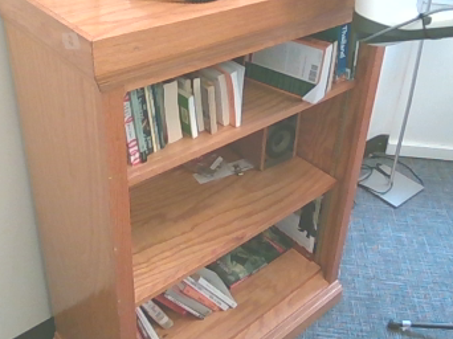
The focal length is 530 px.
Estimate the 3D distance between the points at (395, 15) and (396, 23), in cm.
1.3
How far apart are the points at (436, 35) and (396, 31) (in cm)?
6.1
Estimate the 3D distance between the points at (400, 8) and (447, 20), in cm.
8.1
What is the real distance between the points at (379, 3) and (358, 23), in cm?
4.7
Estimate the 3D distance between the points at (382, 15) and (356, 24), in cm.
4.5
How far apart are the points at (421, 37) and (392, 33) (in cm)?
4.4
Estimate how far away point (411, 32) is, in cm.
80.3
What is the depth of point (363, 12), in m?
0.84
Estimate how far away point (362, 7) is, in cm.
84.3
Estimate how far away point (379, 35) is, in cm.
83.0
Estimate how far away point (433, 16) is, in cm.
77.5
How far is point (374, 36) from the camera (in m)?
0.84
